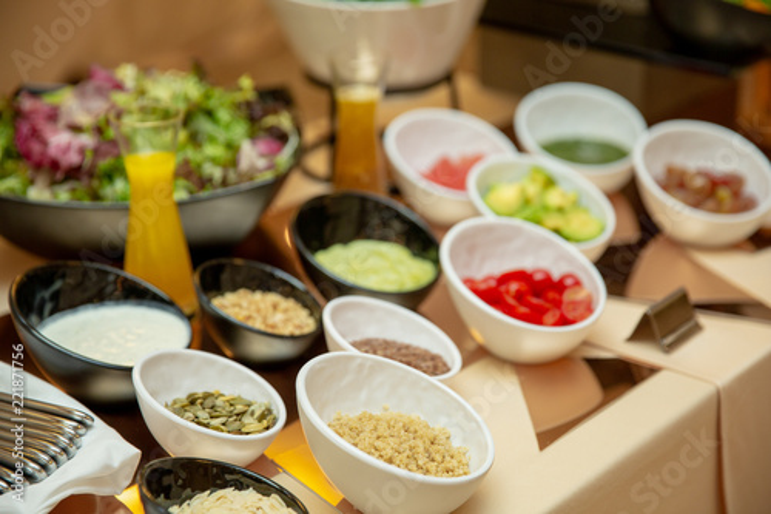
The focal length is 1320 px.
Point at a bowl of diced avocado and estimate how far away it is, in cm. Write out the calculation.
Position in the image: (545, 199)
Edge pixels: (471, 170), (614, 227)
Apparent span = sqrt((614 - 471)**2 + (227 - 170)**2) = 154 px
Real span ~ 14.3 cm
Depth = focal length * real span / apparent span = 1320 * 14.3 / 154 = 122.6 cm
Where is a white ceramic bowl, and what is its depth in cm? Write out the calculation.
Position in the image: (512, 255)
Edge pixels: (454, 226), (577, 344)
Apparent span = sqrt((577 - 454)**2 + (344 - 226)**2) = 170 px
Real span ~ 14.6 cm
Depth = focal length * real span / apparent span = 1320 * 14.6 / 170 = 113.4 cm
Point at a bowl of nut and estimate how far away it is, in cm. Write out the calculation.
Position in the image: (207, 406)
Edge pixels: (131, 377), (278, 432)
Apparent span = sqrt((278 - 131)**2 + (432 - 377)**2) = 157 px
Real span ~ 11.0 cm
Depth = focal length * real span / apparent span = 1320 * 11.0 / 157 = 92.5 cm
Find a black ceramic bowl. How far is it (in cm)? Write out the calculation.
Position in the image: (70, 295)
Edge pixels: (51, 263), (116, 403)
Apparent span = sqrt((116 - 51)**2 + (403 - 263)**2) = 154 px
Real span ~ 11.7 cm
Depth = focal length * real span / apparent span = 1320 * 11.7 / 154 = 100.3 cm
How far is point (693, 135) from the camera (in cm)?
134.1
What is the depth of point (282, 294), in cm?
106.8
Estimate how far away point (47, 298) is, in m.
1.010
